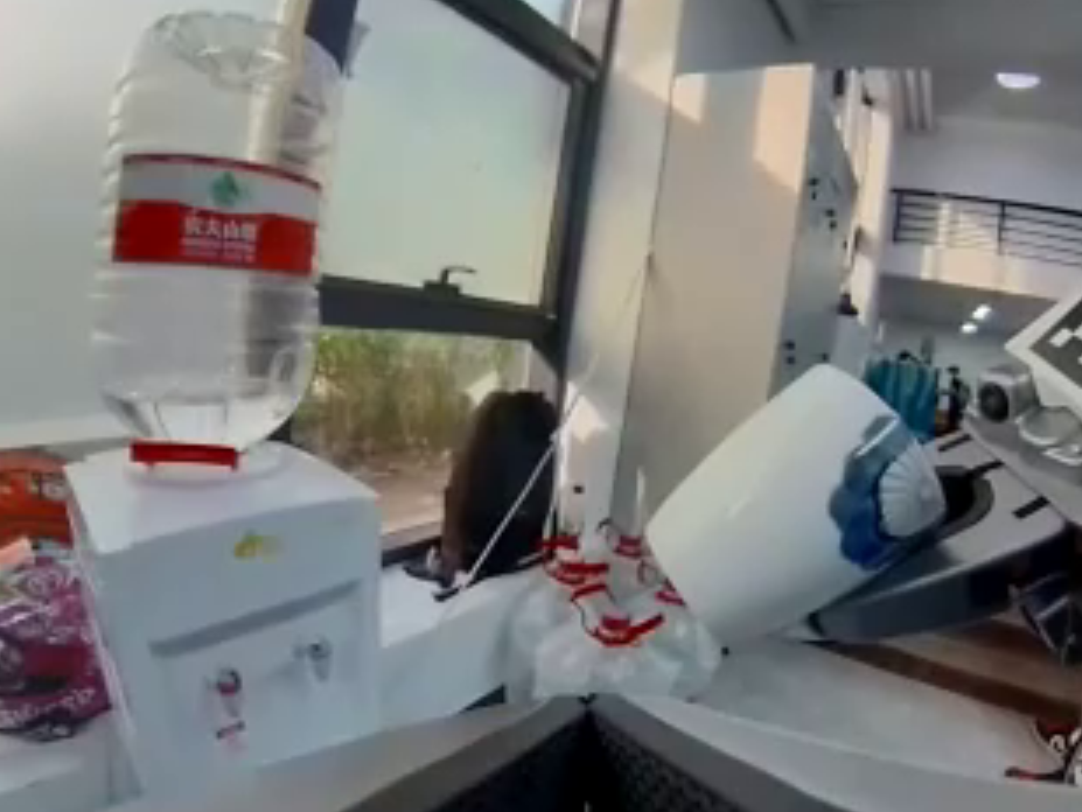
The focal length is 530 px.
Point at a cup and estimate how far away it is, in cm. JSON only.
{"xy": [821, 488], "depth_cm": 16.5}
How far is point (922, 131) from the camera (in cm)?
597.9
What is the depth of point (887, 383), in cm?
303.8
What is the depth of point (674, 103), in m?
1.462
